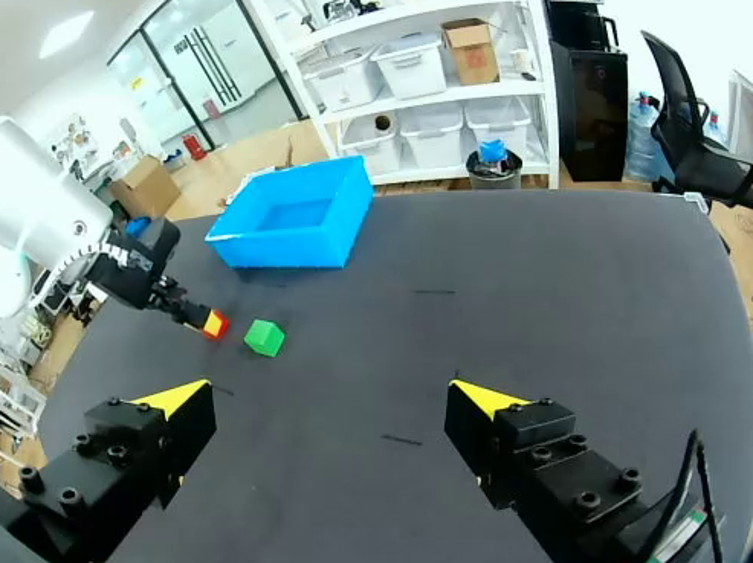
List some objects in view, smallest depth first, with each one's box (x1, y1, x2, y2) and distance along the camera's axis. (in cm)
1. green cube: [244, 320, 286, 357], 35.0 cm
2. blue plastic bin: [205, 156, 374, 269], 52.9 cm
3. cardboard box: [441, 18, 499, 85], 94.2 cm
4. white metal shelf: [321, 79, 545, 124], 103.1 cm
5. white storage box: [371, 34, 446, 99], 108.4 cm
6. black trash can: [466, 151, 522, 189], 120.2 cm
7. white storage box: [464, 96, 532, 162], 123.4 cm
8. white storage box: [304, 49, 383, 111], 125.0 cm
9. white storage box: [400, 104, 464, 168], 135.6 cm
10. white storage box: [339, 114, 402, 177], 152.9 cm
11. cardboard box: [110, 156, 180, 218], 288.3 cm

